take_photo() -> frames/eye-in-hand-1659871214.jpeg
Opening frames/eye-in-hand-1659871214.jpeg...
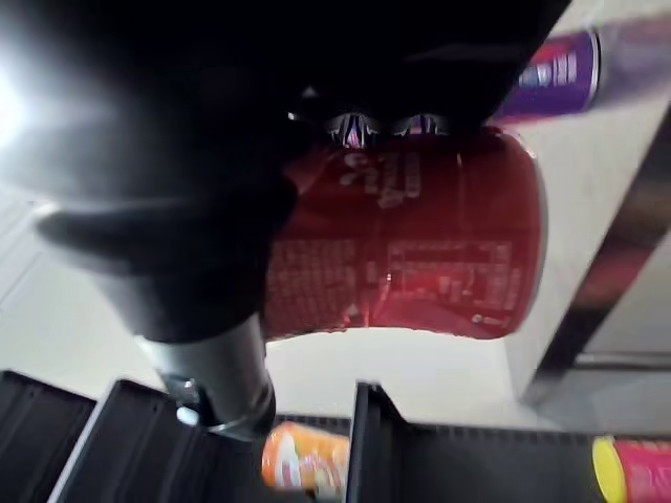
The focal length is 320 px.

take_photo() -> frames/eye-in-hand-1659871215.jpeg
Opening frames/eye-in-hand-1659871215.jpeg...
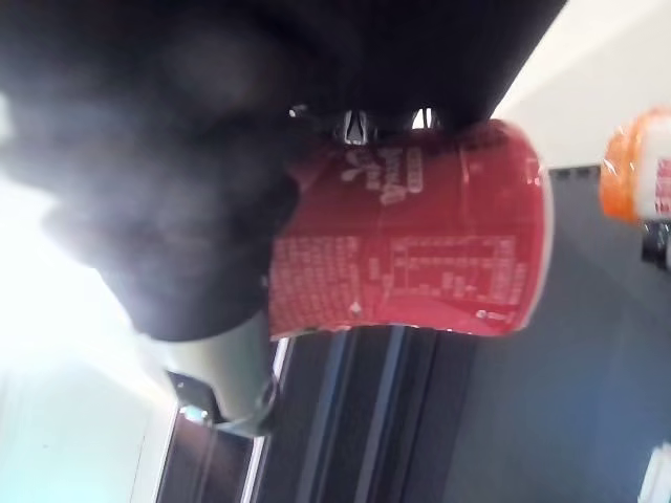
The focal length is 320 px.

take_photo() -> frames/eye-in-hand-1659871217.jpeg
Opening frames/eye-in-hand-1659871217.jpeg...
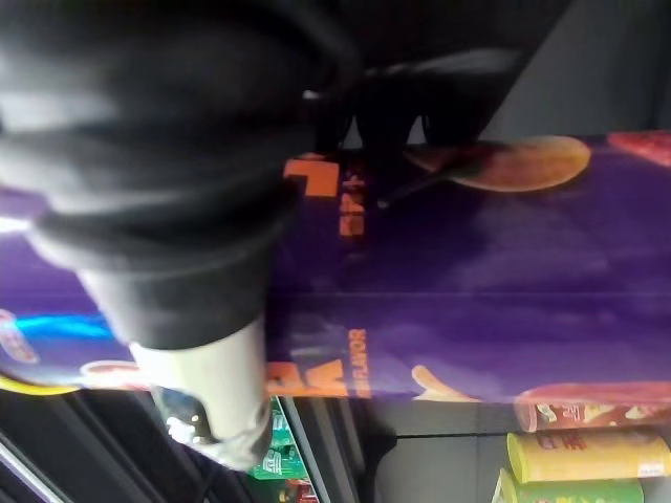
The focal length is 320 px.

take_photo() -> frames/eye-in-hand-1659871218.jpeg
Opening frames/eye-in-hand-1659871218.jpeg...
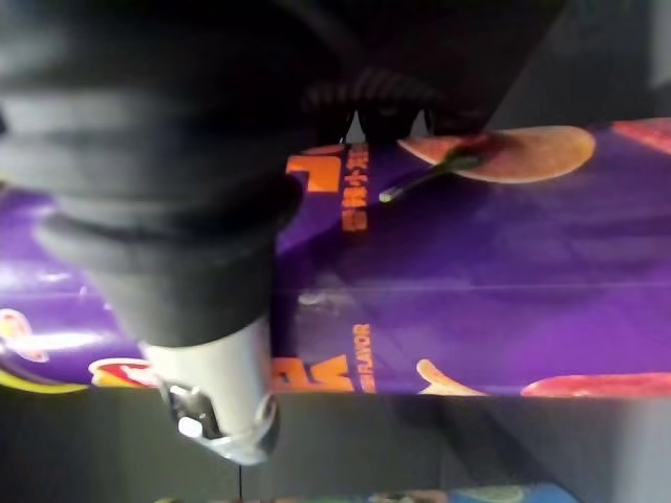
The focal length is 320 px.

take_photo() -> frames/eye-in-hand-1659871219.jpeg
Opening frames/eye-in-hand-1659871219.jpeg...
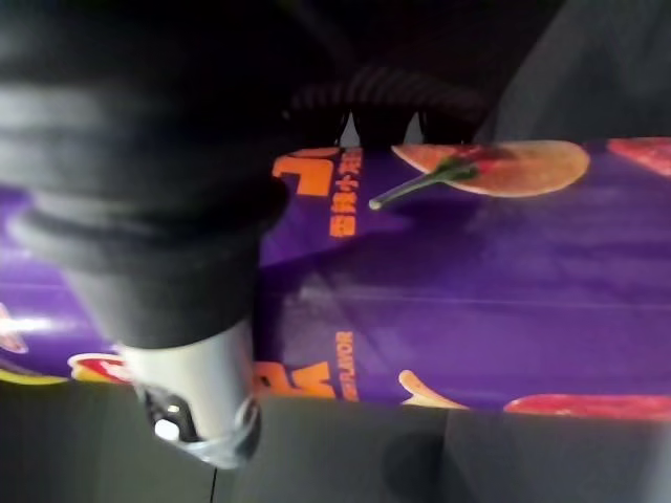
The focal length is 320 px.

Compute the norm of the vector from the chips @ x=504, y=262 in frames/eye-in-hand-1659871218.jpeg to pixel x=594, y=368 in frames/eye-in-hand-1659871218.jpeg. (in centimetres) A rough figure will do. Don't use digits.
Three centimetres.

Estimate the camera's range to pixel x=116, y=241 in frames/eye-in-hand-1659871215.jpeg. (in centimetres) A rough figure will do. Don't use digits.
Five centimetres.

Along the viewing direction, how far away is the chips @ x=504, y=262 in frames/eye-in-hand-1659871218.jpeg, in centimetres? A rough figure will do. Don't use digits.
Seven centimetres.

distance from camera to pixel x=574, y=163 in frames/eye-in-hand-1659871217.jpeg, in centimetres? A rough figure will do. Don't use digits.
Eight centimetres.

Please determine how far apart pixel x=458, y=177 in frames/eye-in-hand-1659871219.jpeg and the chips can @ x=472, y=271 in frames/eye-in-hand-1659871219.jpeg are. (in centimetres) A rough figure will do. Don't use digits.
Two centimetres.

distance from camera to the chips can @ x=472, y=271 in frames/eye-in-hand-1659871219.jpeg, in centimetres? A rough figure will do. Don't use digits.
Seven centimetres.

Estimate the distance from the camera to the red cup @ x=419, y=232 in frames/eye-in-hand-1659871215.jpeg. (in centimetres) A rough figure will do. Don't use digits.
Seven centimetres.

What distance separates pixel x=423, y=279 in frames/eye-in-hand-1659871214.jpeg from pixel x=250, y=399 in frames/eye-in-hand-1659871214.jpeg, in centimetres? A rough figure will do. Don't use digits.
Six centimetres.

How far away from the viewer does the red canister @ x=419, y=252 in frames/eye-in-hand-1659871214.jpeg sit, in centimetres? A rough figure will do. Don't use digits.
Eight centimetres.

